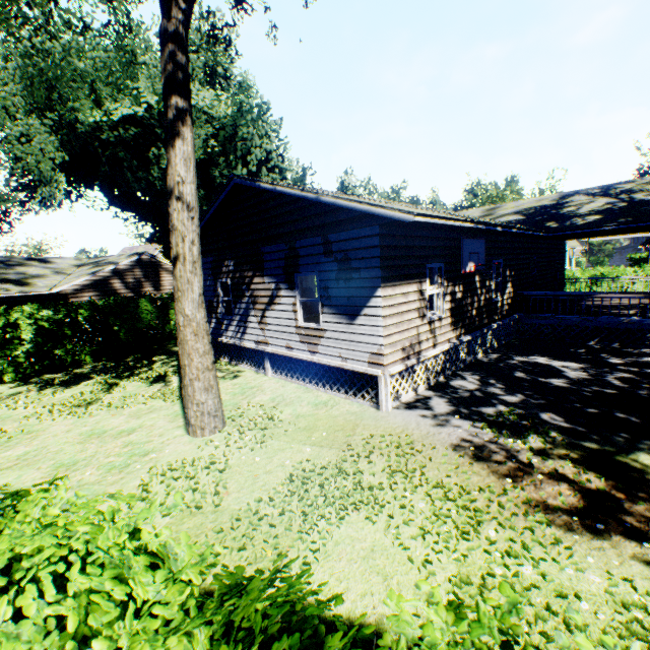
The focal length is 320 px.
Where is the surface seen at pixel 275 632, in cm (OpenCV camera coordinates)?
(-21, 134, 142)

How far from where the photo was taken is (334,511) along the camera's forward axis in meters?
4.82

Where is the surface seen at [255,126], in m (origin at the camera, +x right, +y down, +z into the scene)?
(-6.20, -17.71, 28.98)

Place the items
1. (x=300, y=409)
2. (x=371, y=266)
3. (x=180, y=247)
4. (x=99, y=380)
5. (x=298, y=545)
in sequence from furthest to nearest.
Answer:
(x=99, y=380) > (x=300, y=409) > (x=371, y=266) > (x=180, y=247) > (x=298, y=545)

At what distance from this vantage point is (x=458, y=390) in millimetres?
9133

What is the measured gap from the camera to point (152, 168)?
72.1ft

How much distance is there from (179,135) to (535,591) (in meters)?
9.14

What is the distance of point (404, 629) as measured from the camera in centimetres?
133

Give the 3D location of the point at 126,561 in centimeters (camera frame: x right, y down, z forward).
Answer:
(-95, 113, 155)

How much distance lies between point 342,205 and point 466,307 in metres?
6.05

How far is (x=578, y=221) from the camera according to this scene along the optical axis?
12.7m

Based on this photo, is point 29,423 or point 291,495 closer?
point 291,495

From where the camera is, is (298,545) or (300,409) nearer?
(298,545)

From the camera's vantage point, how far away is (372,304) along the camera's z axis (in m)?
7.80

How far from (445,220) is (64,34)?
94.8ft

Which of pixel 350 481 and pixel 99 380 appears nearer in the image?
pixel 350 481

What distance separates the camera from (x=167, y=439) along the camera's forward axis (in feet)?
24.5

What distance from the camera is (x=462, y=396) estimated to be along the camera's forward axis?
870 centimetres

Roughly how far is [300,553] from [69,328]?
15.3m

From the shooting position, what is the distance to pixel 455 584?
3588mm

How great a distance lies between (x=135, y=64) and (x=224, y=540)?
37.3 meters

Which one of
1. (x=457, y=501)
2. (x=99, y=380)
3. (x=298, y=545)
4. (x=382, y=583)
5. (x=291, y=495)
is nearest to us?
(x=382, y=583)

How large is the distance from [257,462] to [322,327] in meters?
4.10
